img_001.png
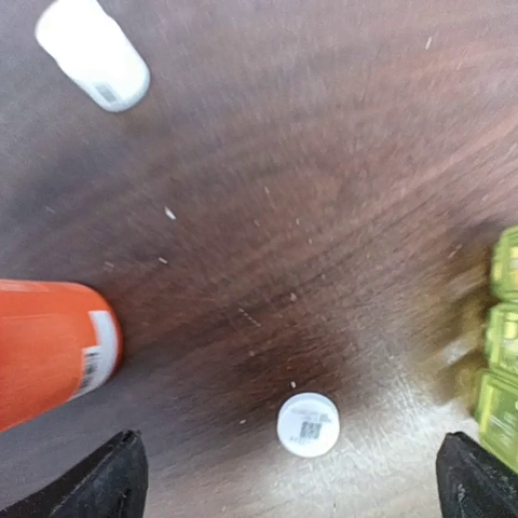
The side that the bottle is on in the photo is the left.
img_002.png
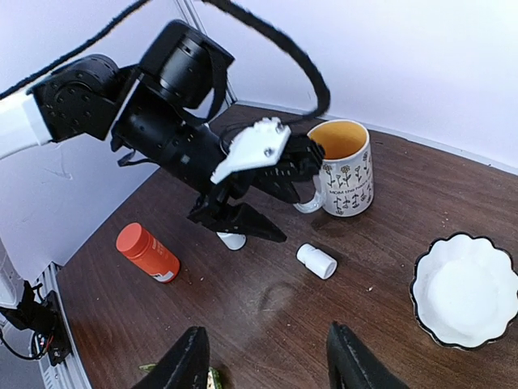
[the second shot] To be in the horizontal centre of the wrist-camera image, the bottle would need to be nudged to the right.
